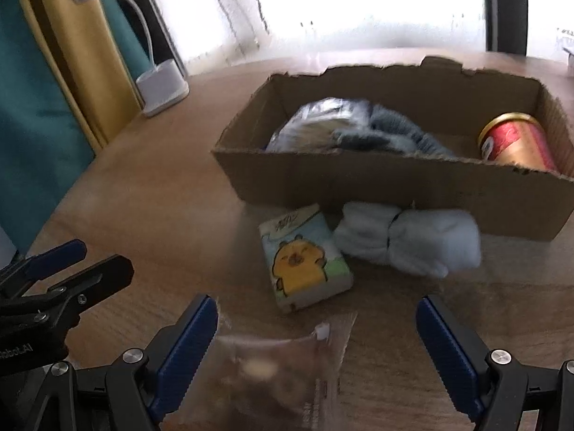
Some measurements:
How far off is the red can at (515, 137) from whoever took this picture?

about 6.0 in

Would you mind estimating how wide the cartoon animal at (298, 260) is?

about 1.3 in

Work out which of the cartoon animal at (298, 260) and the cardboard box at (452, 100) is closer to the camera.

the cartoon animal

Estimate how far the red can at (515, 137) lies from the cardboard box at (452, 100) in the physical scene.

about 3.4 in

